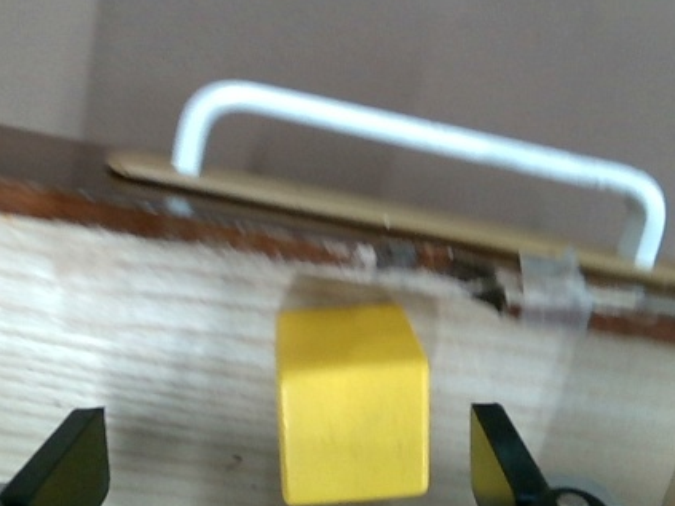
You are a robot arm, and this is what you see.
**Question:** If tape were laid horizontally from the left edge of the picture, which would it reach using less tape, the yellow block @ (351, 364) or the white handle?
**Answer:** the white handle

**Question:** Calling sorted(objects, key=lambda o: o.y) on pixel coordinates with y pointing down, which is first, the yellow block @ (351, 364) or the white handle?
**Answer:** the white handle

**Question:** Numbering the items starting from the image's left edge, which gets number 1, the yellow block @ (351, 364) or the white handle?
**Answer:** the white handle

